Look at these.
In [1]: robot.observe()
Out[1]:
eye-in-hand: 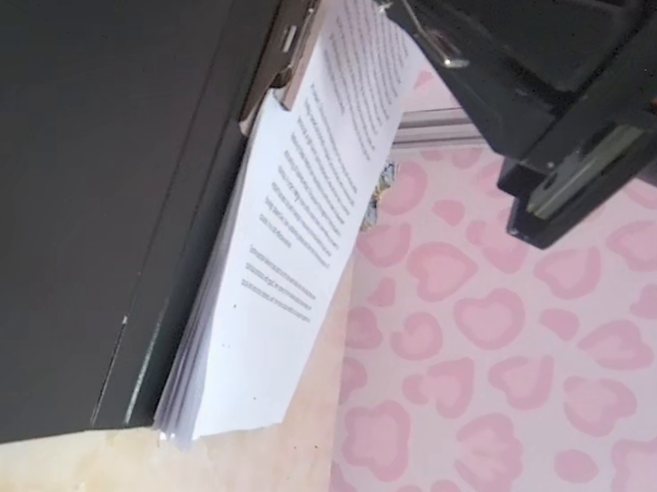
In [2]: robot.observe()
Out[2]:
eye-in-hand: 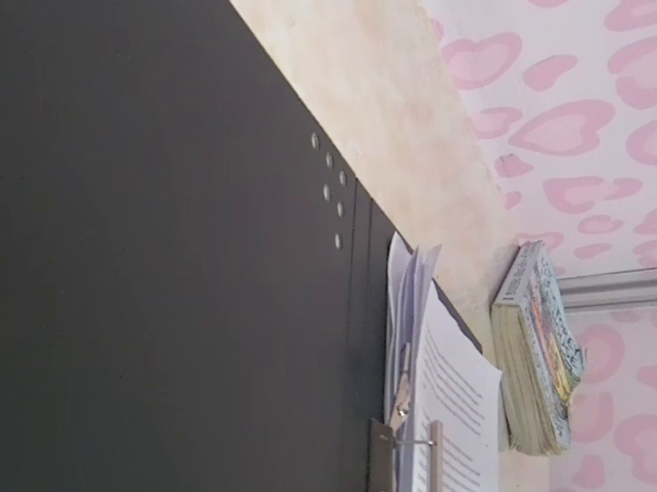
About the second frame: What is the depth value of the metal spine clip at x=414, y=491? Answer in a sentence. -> Relative to the camera, the metal spine clip at x=414, y=491 sits at a depth of 0.319 meters.
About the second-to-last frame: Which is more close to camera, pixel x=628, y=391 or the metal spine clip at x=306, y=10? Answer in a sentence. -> Depth-wise, of pixel x=628, y=391 and the metal spine clip at x=306, y=10, the nearer is the metal spine clip at x=306, y=10.
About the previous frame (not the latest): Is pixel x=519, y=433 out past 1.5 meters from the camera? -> no
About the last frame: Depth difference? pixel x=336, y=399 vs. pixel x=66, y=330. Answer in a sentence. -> Subtracting the depth of pixel x=66, y=330 from that of pixel x=336, y=399 gives 0.136 meters.
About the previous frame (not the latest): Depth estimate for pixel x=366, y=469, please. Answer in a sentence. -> Pixel x=366, y=469 appears at a camera distance of 0.762 meters.
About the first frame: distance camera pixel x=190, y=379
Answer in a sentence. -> Pixel x=190, y=379 lies at roughly 0.216 meters from the camera.
